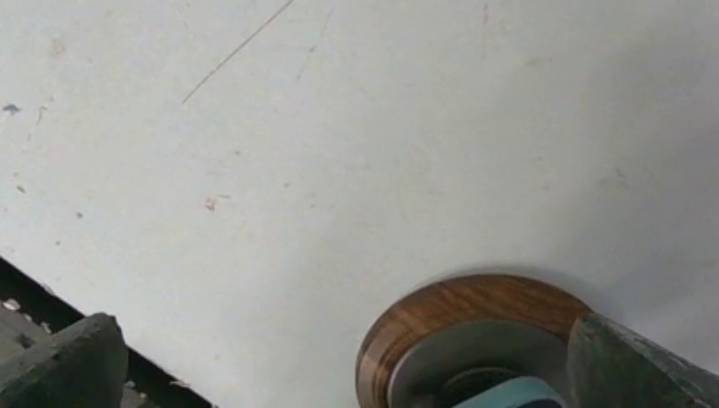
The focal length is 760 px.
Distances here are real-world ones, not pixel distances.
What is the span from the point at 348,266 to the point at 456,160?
0.173 feet

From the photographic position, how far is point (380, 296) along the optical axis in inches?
10.28

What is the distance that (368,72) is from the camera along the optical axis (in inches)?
8.62

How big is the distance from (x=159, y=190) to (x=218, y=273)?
0.120 ft

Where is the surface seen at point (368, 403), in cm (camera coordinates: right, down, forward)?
(0.3, 7.4, 27.7)

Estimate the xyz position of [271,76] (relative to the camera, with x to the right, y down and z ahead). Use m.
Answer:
(-0.026, -0.037, 0.221)

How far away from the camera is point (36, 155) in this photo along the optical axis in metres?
0.24

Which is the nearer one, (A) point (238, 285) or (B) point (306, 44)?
(B) point (306, 44)

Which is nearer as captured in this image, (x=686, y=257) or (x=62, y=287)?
(x=686, y=257)

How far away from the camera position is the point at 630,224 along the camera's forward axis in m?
0.24

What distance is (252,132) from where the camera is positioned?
9.09 inches

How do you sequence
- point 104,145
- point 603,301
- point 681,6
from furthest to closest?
point 603,301, point 104,145, point 681,6

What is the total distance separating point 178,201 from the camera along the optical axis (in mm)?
245

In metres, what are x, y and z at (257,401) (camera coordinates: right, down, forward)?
(-0.040, 0.077, 0.291)

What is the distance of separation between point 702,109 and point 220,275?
6.31 inches

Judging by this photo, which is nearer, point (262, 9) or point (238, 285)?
point (262, 9)

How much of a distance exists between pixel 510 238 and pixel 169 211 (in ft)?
0.36

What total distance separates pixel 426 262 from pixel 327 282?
0.113ft

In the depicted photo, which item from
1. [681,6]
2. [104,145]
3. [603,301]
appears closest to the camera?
[681,6]

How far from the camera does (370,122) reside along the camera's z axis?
0.745 ft

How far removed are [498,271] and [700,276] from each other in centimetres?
6.6

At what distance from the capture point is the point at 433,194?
23.9cm

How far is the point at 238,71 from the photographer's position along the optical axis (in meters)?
0.22
